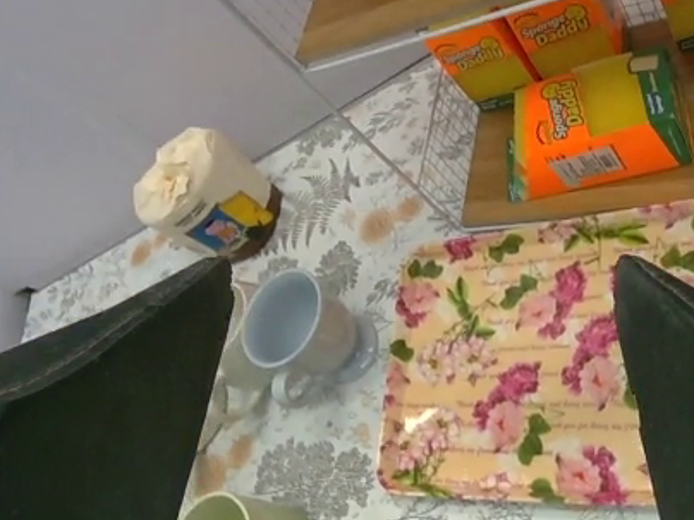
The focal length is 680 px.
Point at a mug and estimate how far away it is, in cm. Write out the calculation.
Position in the image: (291, 309)
Opposite edges: (255, 367), (344, 308)
Apparent size = √((344 - 255)² + (367 - 308)²) = 107 px
Actual size ≈ 8.5 cm
Distance = focal length · actual size / apparent size = 680 · 8.5 / 107 = 54.0 cm
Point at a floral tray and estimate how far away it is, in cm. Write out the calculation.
Position in the image: (507, 402)
Opposite edges: (569, 222), (569, 501)
Apparent size = 501 - 222 = 279 px
Actual size ≈ 21.1 cm
Distance = focal length · actual size / apparent size = 680 · 21.1 / 279 = 51.4 cm
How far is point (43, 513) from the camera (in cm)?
7.7
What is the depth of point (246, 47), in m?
0.751
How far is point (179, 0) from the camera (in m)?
0.694
